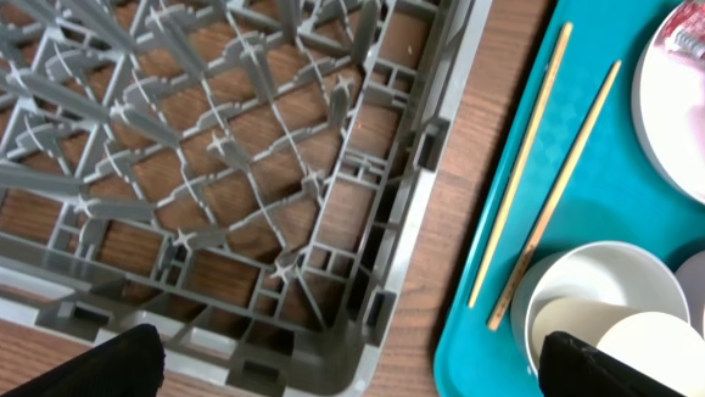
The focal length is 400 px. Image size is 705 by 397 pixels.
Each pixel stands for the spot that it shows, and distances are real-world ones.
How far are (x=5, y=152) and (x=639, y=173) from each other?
1.560 ft

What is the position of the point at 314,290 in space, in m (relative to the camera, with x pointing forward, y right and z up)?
(0.288, -0.028, -0.067)

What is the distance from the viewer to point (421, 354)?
0.994ft

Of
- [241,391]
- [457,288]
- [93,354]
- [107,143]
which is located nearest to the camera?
[93,354]

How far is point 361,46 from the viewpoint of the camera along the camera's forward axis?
0.264 metres

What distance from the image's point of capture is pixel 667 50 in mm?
316

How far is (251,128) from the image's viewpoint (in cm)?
29.7

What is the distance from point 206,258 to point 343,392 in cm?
14.7

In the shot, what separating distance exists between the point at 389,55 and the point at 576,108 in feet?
0.521

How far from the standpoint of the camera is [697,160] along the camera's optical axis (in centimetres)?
32.0

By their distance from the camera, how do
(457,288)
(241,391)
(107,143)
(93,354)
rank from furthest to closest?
(457,288), (107,143), (241,391), (93,354)

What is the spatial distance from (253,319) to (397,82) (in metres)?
0.203

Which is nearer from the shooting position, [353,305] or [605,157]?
[353,305]

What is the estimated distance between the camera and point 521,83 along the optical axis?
32.0cm

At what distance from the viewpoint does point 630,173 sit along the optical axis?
32.3 centimetres

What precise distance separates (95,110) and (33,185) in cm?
6.1

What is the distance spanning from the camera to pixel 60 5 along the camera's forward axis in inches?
10.65

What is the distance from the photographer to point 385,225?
0.243m

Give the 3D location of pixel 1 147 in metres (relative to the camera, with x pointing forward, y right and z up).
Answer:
(0.265, -0.236, 0.034)

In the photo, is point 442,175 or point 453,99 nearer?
point 453,99

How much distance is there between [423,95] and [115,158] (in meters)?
0.203

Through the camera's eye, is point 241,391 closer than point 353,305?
Yes

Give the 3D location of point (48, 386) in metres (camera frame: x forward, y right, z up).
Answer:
(0.062, -0.049, -0.030)
